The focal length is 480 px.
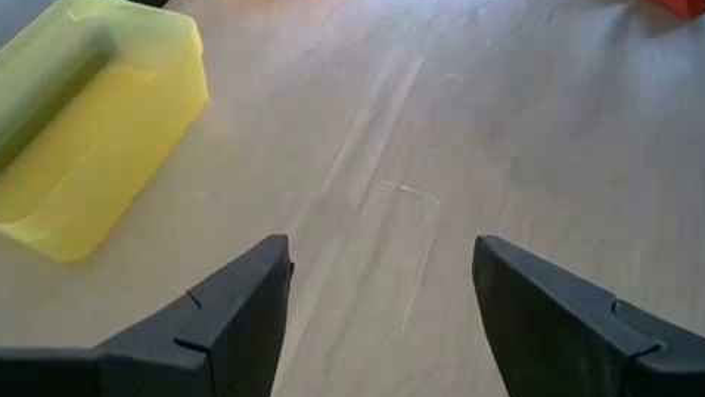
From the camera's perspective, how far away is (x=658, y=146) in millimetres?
340

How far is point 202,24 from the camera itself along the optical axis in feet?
1.402

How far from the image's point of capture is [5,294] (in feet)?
0.951

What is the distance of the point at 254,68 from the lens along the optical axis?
1.291 feet

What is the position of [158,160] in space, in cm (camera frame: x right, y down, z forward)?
(-14.1, -2.8, 33.7)

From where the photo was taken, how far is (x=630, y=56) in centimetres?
38.8

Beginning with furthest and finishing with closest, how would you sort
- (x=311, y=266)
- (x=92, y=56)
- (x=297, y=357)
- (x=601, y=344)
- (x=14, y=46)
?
(x=92, y=56) > (x=14, y=46) > (x=311, y=266) > (x=297, y=357) > (x=601, y=344)

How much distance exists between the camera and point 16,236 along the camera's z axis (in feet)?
0.834

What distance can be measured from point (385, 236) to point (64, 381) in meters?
0.275

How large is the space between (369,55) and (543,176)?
17.0cm

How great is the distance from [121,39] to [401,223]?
0.270 meters

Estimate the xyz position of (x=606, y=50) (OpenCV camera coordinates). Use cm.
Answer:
(20.6, -12.0, 39.2)

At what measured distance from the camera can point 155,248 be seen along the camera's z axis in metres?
0.305

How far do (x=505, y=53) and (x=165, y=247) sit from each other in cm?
30.2

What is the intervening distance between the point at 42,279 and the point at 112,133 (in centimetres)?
10.6

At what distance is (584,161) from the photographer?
1.098ft

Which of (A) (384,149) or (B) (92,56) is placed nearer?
(A) (384,149)

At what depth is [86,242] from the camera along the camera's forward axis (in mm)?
296

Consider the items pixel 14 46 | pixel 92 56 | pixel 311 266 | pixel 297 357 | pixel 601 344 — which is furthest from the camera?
pixel 92 56

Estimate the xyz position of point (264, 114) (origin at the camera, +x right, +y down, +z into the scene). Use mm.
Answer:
(-68, -65, 365)

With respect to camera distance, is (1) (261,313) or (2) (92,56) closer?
(1) (261,313)

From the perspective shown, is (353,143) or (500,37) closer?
(353,143)

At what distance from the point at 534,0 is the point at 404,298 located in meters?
0.307
